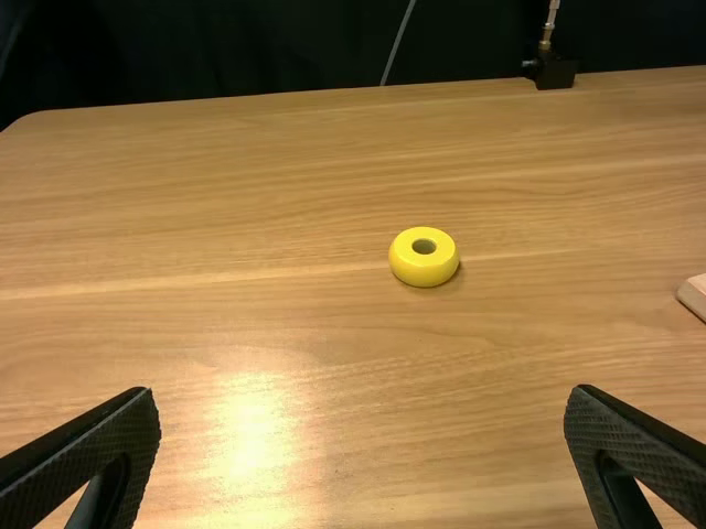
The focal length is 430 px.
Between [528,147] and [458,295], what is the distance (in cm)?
23.0

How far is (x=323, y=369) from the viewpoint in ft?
0.819

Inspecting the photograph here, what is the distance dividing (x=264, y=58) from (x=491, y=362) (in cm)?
61.8

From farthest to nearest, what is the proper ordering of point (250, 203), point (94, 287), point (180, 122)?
point (180, 122)
point (250, 203)
point (94, 287)

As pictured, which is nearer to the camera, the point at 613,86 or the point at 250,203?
the point at 250,203

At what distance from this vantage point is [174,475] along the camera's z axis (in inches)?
8.17

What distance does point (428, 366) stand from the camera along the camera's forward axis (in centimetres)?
24.8

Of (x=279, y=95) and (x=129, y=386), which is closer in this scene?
(x=129, y=386)

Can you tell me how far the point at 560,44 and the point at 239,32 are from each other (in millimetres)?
495

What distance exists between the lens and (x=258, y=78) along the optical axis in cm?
70.0

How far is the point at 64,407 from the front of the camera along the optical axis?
9.35 inches

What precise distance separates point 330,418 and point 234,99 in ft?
1.544

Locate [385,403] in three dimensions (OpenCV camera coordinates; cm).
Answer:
(1.5, 7.6, 23.1)

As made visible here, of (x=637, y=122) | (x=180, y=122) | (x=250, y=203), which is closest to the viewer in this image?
(x=250, y=203)

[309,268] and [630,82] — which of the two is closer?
[309,268]

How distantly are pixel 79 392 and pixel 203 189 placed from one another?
0.214m

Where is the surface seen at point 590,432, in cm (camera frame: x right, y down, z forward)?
(4.0, 2.9, 7.3)

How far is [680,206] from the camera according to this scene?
350 mm

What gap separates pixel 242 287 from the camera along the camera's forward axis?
0.303m

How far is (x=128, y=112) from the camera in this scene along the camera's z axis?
0.545 metres

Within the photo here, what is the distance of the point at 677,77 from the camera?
557 mm

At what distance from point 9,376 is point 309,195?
0.246 meters

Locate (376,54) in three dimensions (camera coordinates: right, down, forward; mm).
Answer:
(31, -330, 681)
